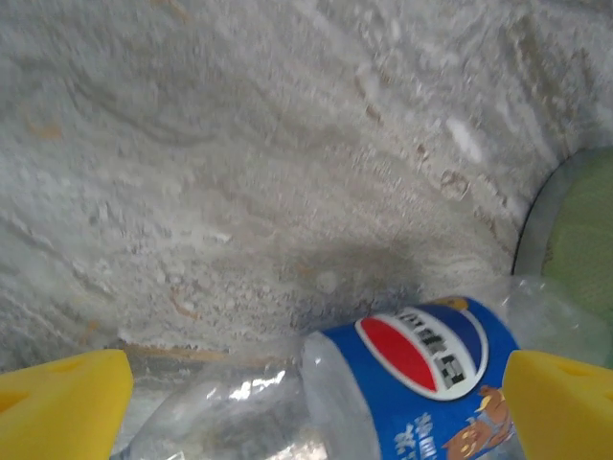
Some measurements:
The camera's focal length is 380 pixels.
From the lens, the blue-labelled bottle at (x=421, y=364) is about 13.4 centimeters away.
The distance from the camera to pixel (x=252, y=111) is 15.2 centimeters.
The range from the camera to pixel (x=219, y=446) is 15.1 centimeters.
